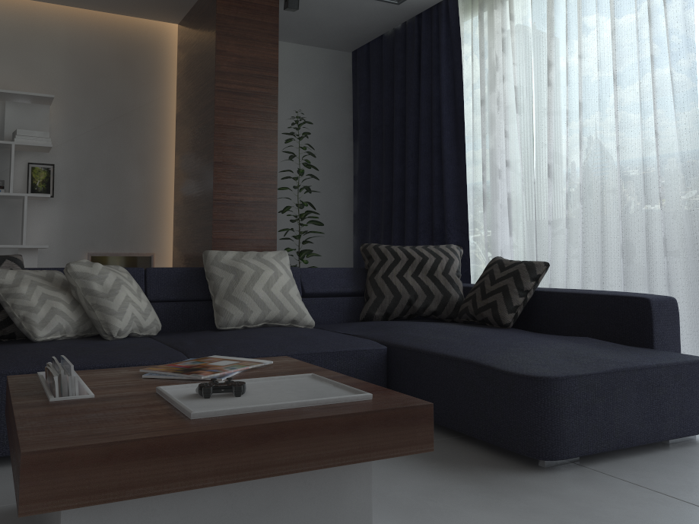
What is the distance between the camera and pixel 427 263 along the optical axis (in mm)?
3709

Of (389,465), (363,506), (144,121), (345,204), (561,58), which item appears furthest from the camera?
(345,204)

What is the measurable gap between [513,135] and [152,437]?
3619mm

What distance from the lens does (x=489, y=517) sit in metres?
1.76

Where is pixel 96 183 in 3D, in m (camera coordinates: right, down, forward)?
(-1.96, -0.60, 5.13)

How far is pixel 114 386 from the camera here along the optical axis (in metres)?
1.65

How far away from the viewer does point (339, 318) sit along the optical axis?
3694mm

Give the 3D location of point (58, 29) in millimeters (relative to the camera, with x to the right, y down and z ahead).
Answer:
(-2225, -1777, 4977)

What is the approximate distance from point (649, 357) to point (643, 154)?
144cm

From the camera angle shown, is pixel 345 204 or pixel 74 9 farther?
pixel 345 204

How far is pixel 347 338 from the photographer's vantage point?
293cm

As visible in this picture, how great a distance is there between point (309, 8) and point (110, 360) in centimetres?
351

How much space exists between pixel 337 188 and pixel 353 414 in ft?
15.5

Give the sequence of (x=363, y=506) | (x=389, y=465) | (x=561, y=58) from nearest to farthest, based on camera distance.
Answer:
(x=363, y=506)
(x=389, y=465)
(x=561, y=58)

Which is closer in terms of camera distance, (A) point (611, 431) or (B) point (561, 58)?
(A) point (611, 431)

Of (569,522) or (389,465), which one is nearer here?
(569,522)

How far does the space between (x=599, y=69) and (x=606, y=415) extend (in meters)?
2.22

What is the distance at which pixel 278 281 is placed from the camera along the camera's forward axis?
331 cm

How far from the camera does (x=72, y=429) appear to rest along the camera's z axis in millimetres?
1242

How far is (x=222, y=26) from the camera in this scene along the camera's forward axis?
4397 millimetres

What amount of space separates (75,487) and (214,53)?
3.73m

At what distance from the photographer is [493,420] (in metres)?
2.30

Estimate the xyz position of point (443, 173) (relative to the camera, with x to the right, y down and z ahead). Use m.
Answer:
(0.68, -0.64, 4.84)
